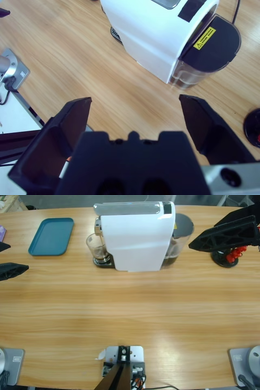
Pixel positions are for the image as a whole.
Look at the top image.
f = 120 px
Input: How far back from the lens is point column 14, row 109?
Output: About 47.7 cm.
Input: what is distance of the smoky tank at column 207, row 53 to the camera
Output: About 20.4 cm.
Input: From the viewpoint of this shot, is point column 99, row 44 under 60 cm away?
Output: Yes.
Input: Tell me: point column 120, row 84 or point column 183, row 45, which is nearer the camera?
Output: Point column 183, row 45.
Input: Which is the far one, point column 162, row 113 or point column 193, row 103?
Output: Point column 162, row 113.
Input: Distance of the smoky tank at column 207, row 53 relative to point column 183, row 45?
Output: About 5.2 cm.
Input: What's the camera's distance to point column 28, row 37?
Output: About 49.5 cm.
